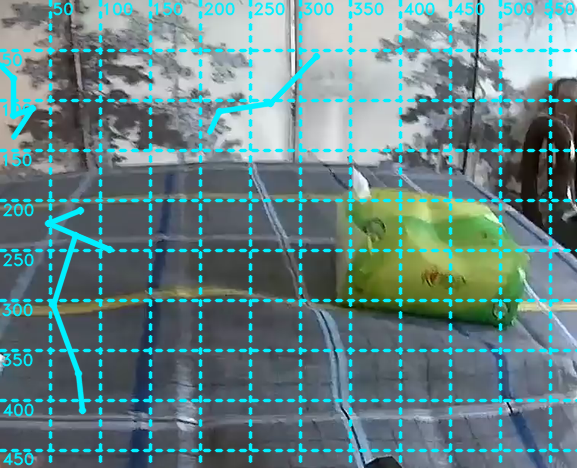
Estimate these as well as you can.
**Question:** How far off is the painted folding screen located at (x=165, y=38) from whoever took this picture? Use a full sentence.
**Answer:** Along the camera's viewing axis, the painted folding screen located at (x=165, y=38) is 94.0 cm out.

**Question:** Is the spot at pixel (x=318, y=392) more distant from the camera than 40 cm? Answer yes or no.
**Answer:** no

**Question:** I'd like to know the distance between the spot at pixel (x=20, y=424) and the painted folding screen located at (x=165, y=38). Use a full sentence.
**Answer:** As the crow flies, the spot at pixel (x=20, y=424) to the painted folding screen located at (x=165, y=38) is 92.9 cm.

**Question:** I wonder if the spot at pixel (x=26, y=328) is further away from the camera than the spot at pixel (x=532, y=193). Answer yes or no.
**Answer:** no

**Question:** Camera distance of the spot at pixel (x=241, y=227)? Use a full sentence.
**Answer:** The spot at pixel (x=241, y=227) is at a depth of 41.3 cm.

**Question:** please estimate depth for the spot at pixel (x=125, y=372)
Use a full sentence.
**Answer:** From the lens, the spot at pixel (x=125, y=372) is about 22.4 cm away.

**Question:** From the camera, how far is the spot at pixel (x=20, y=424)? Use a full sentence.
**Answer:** The distance between the lens and the spot at pixel (x=20, y=424) is 18.0 cm.

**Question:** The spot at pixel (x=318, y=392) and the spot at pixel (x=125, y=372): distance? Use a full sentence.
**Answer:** The spot at pixel (x=318, y=392) and the spot at pixel (x=125, y=372) sit about 10.1 cm from each other.

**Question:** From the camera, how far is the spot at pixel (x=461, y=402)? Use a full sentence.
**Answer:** By my estimate, the spot at pixel (x=461, y=402) is 22.4 cm from the camera.

